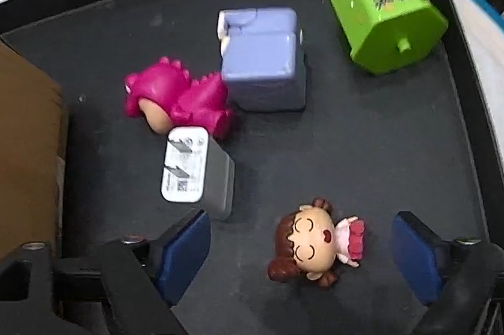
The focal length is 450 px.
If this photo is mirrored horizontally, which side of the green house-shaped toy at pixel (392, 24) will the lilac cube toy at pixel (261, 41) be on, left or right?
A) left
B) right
B
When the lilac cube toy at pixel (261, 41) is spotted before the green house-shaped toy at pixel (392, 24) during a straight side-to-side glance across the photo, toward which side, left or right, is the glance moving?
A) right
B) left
A
